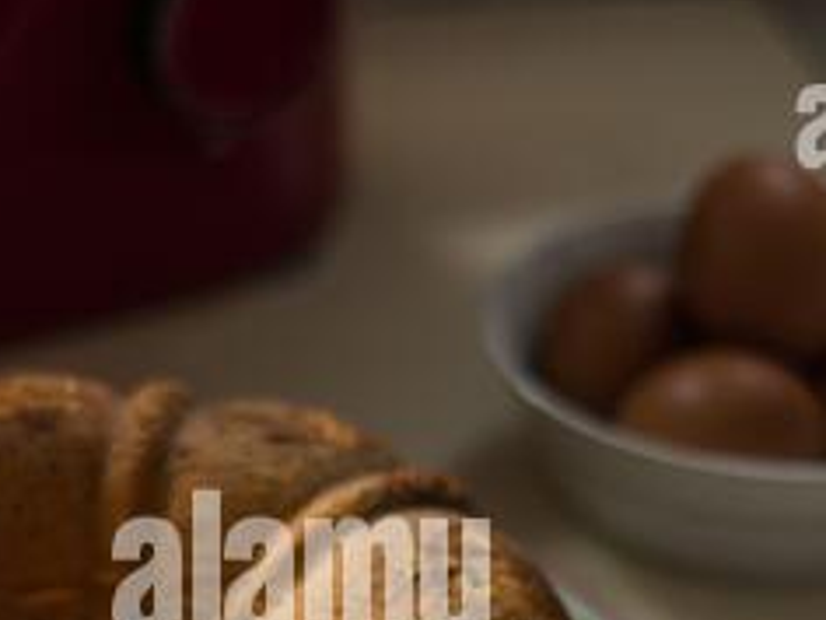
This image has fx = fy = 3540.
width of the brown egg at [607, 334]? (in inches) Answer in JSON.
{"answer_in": 1.4}

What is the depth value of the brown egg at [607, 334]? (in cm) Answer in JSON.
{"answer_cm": 112.4}

